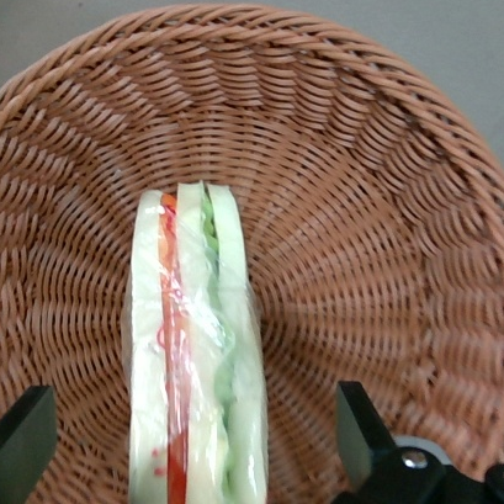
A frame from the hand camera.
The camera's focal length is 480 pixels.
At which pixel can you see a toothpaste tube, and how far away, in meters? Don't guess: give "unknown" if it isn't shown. unknown
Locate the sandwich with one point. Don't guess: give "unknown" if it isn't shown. 196,344
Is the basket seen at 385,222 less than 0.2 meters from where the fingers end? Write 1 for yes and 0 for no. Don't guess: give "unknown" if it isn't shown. 1
